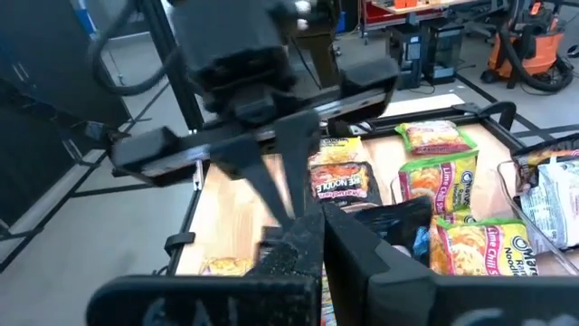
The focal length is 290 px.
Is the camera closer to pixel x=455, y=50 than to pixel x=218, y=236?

Nope

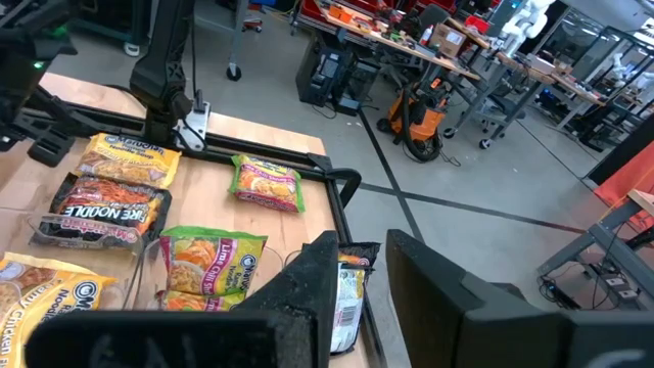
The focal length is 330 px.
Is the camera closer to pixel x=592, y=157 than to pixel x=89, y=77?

Nope

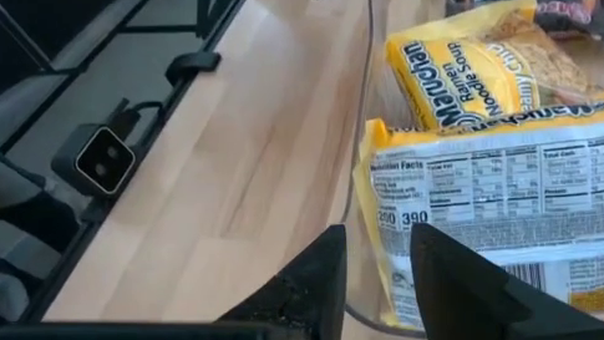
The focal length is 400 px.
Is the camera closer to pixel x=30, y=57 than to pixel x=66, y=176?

Nope

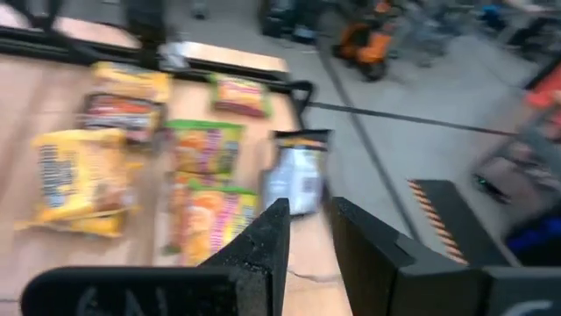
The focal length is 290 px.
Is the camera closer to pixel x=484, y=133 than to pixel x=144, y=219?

Nope

